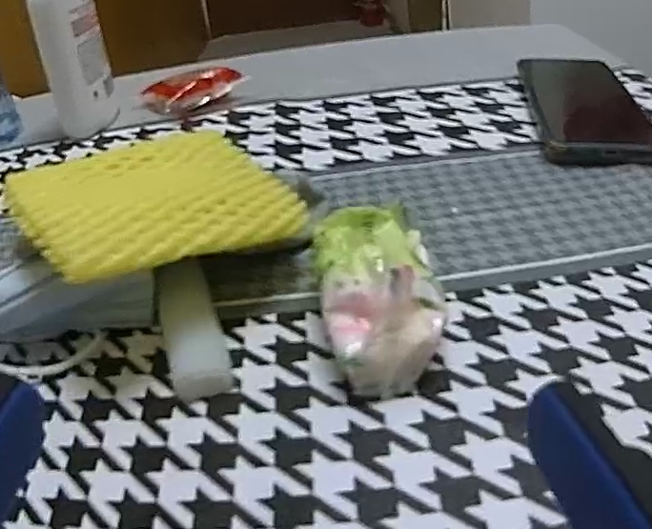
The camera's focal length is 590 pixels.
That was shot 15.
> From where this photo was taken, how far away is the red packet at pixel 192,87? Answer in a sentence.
It's about 16.9 in away.
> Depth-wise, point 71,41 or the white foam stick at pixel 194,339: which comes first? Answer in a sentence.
The closer one is the white foam stick at pixel 194,339.
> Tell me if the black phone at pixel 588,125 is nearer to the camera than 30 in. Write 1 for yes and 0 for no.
1
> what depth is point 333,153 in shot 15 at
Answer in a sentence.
I'd say 14.1 in.
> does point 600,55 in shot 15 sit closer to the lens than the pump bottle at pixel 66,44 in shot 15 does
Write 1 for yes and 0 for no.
0
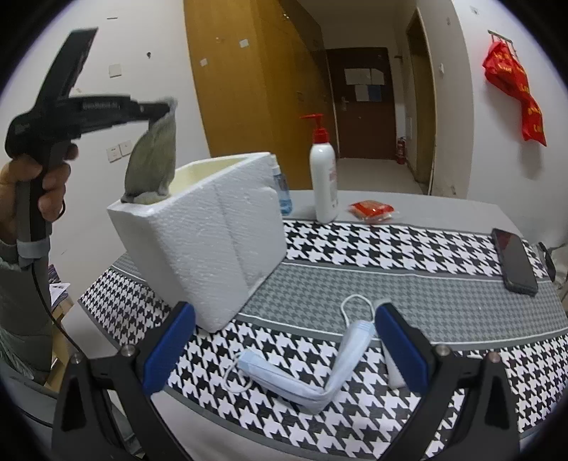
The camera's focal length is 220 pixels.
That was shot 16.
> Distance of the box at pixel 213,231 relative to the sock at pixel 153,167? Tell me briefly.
4.4 in or so.
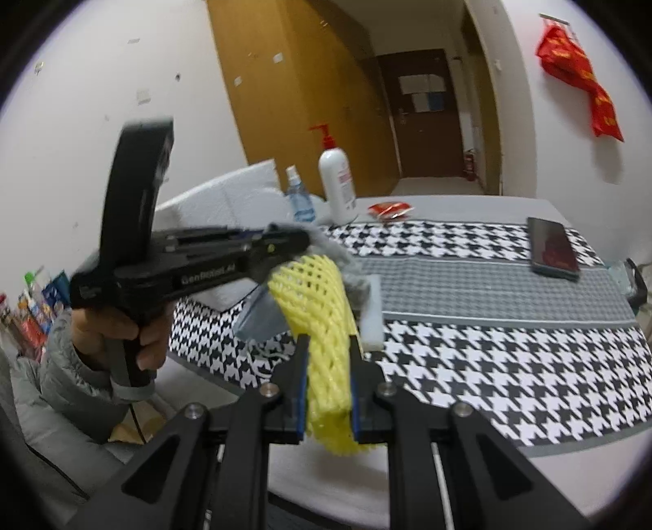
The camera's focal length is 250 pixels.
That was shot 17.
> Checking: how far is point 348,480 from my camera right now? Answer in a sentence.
The camera is 4.9 in from point 348,480.
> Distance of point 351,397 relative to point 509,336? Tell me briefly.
7.5 in
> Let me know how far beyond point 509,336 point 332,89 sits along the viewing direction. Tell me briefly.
Just about 53.9 in.
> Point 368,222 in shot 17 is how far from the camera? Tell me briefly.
Around 18.2 in.
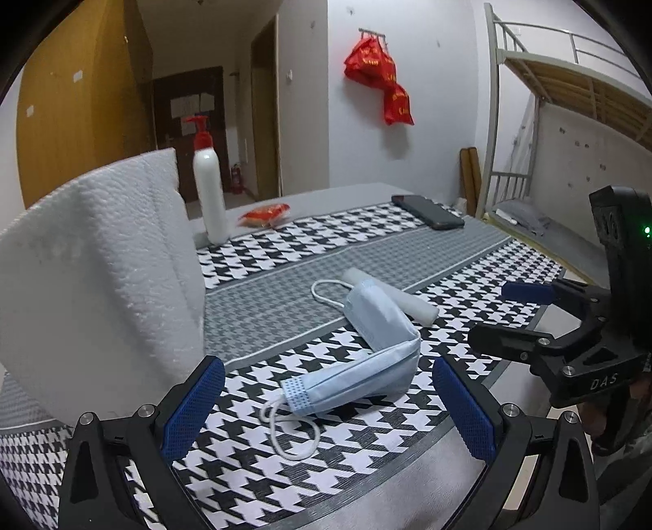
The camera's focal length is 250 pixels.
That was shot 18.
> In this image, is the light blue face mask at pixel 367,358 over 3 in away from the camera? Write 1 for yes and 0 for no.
1
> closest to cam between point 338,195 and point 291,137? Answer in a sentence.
It's point 338,195.
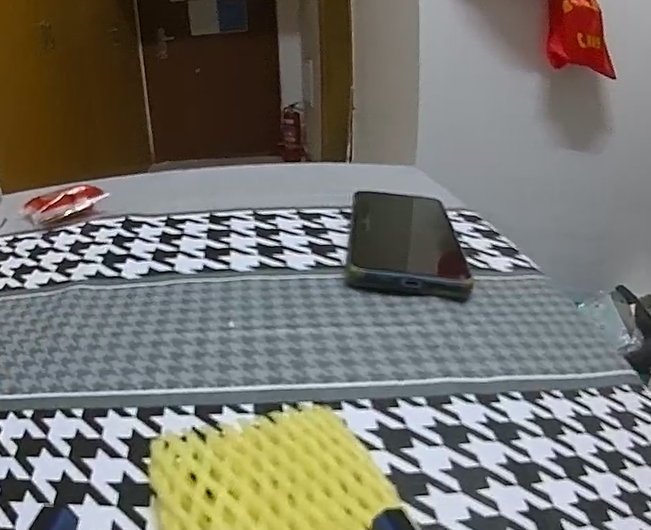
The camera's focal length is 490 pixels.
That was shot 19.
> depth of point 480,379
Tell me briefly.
Maybe 8.6 in.
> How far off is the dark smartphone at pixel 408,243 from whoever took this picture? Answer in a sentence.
Its depth is about 12.8 in.
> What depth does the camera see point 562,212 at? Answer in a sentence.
That's 57.3 in.
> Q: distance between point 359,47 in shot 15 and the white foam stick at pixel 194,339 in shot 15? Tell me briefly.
Around 16.2 in, point to point.
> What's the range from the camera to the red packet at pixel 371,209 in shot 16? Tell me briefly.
About 14.9 in.
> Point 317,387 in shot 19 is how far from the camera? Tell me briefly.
Depth: 8.1 in.
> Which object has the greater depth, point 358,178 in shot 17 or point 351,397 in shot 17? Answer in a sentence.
I'd go with point 358,178 in shot 17.
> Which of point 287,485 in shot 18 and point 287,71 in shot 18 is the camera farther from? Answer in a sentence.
The farther one is point 287,71 in shot 18.
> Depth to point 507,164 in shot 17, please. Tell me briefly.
Close to 52.7 in.
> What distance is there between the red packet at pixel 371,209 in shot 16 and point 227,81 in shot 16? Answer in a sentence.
My estimate is 57.5 in.
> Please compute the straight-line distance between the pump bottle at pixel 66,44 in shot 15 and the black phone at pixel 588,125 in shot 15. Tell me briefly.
Approximately 14.7 in.
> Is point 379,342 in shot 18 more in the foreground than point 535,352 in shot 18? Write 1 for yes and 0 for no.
0
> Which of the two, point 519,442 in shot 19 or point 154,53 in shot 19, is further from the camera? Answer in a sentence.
That's point 154,53 in shot 19.
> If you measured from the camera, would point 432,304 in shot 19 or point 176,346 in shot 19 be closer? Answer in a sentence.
Pretty sure it's point 176,346 in shot 19.
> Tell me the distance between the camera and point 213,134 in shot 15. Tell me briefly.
Depth: 10.5 in.
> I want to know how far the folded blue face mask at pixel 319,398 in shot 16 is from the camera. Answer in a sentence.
I'd say 4.9 in.
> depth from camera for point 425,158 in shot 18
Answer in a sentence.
It's about 64.6 in away.
